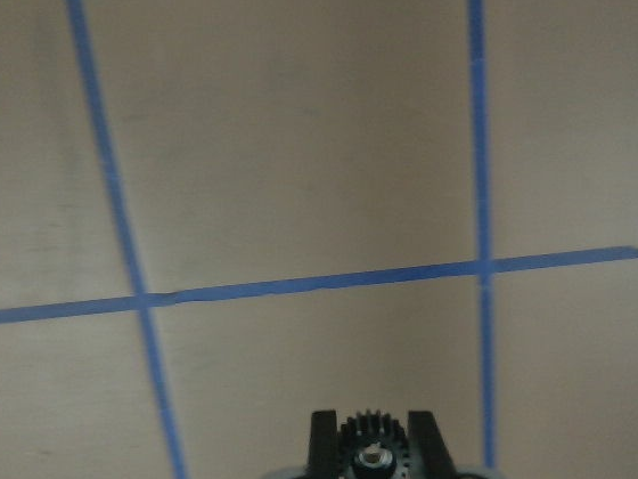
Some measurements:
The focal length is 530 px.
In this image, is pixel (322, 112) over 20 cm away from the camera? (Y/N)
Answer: Y
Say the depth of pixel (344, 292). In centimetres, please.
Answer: It's roughly 36.9 cm from the lens.
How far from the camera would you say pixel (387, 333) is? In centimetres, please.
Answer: 37.8 cm, roughly.
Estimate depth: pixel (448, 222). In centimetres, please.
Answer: I'd estimate 35.9 cm.
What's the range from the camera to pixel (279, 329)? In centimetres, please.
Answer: Around 37.4 cm.
